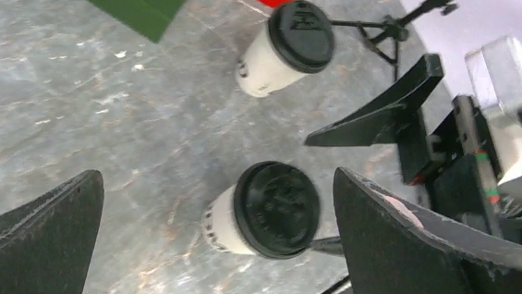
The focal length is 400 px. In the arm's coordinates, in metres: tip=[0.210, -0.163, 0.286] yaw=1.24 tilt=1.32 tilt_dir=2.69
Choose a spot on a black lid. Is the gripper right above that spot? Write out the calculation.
Black lid: at (276, 196)
Spot straight below the gripper: (94, 254)
Offset right in the picture ≈ 0.135 m
Offset up in the picture ≈ 0.044 m
Picture right, in the arm's axes = (cos(yaw), sin(yaw)) = (cos(1.24), sin(1.24)) = (0.325, 0.946)
Picture up, in the arm's axes = (-sin(yaw), cos(yaw)) = (-0.946, 0.325)
Move = offset right · picture right + offset up · picture up = 0.135 · (0.325, 0.946) + 0.044 · (-0.946, 0.325) = (0.002, 0.142) m
Target = tip + move = (0.210, -0.163) + (0.002, 0.142) = (0.212, -0.021) m
Distance to move = √(0.002² + 0.142²) = 0.142 m
Lined up (within 0.02 m)? 0.142 ≥ 0.02, so no
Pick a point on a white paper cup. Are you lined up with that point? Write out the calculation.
White paper cup: at (289, 51)
Spot straight below the gripper: (94, 254)
Offset right in the picture ≈ 0.166 m
Offset up in the picture ≈ 0.208 m
Picture right, in the arm's axes = (cos(yaw), sin(yaw)) = (cos(1.24), sin(1.24)) = (0.325, 0.946)
Picture up, in the arm's axes = (-sin(yaw), cos(yaw)) = (-0.946, 0.325)
Move = offset right · picture right + offset up · picture up = 0.166 · (0.325, 0.946) + 0.208 · (-0.946, 0.325) = (-0.143, 0.225) m
Target = tip + move = (0.210, -0.163) + (-0.143, 0.225) = (0.067, 0.062) m
Distance to move = √((-0.143)² + 0.225²) = 0.267 m
Lined up (within 0.02 m)? 0.267 ≥ 0.02, so no
